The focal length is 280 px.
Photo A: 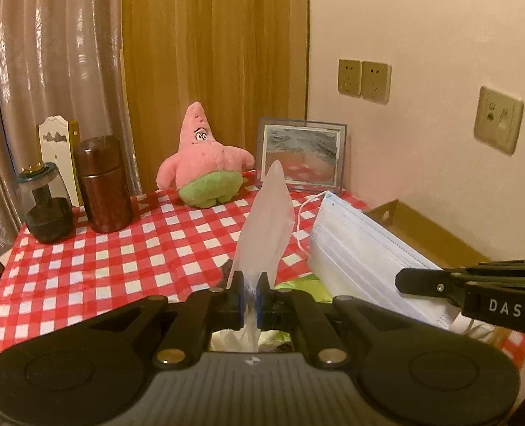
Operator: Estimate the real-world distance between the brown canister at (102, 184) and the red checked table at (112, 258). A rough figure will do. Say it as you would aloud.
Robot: One hundred fifty-three millimetres
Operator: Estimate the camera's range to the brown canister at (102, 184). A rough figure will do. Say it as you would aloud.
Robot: Four hundred ninety-six millimetres
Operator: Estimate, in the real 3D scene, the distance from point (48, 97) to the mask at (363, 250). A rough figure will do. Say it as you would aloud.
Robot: One thousand five hundred seventy-three millimetres
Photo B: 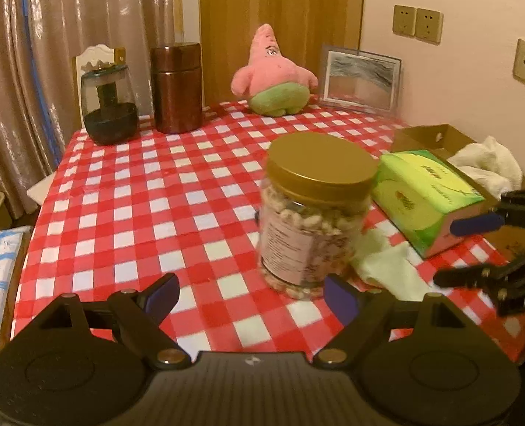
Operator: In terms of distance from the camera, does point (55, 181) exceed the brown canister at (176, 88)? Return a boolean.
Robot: False
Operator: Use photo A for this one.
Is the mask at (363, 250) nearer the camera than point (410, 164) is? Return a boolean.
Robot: True
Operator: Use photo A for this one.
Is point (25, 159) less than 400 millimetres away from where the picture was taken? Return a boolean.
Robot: False
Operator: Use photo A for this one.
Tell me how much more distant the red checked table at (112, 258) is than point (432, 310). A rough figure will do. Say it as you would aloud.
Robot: Three hundred fifteen millimetres
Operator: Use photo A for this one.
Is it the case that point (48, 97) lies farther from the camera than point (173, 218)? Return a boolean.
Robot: True
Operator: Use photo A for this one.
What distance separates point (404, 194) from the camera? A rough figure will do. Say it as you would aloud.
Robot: Five hundred forty-two millimetres
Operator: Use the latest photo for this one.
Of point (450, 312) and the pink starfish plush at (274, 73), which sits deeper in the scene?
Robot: The pink starfish plush at (274, 73)
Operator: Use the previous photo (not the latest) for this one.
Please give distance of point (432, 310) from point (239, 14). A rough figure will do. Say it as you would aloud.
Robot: Seven hundred thirty millimetres
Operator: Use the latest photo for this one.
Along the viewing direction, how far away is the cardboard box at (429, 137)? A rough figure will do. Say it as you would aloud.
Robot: Five hundred fifteen millimetres
